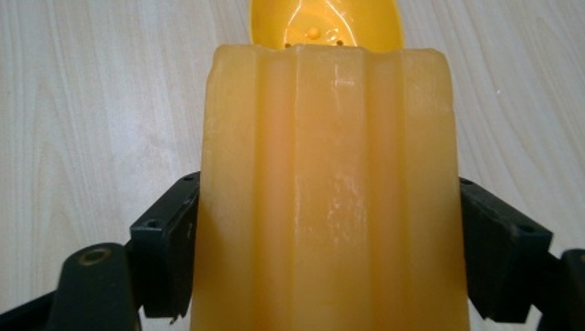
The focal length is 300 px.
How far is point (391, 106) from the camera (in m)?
0.08
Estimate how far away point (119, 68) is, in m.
0.20
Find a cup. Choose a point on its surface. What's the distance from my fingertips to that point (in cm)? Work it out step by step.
Where the fingertips would meet: pixel (315, 182), depth ≈ 11.2 cm
Cup: pixel (331, 192), depth ≈ 7.3 cm
Forward = object depth - fingertip depth = 7.3 - 11.2 = -3.9 cm
Right of the fingertips ≈ 0.1 cm
Down from the fingertips ≈ 0.0 cm
Straight-line distance = sqrt(forward^2 + right^2 + down^2) = sqrt((-3.9)^2 + 0.1^2 + 0.0^2) = 3.9 cm
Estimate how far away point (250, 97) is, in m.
0.08
